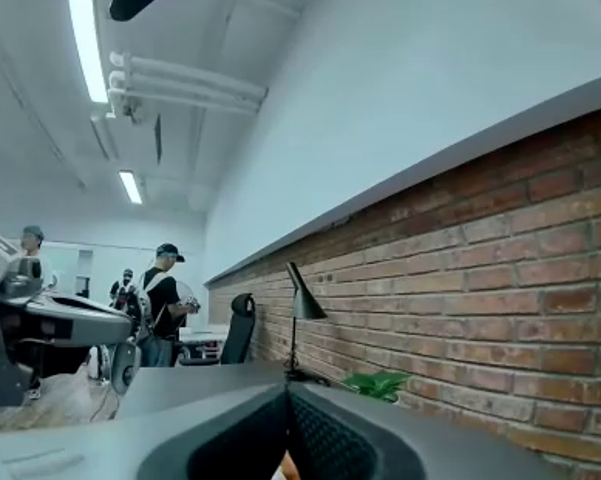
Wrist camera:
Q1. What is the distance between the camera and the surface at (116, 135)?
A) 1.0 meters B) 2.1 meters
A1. B

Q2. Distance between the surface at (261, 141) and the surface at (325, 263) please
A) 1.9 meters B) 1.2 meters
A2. B

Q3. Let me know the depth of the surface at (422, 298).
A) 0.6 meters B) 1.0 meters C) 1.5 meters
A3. A

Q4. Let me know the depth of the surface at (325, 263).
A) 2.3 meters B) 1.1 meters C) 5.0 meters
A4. B

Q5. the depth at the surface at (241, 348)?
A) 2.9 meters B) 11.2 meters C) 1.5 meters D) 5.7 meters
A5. C

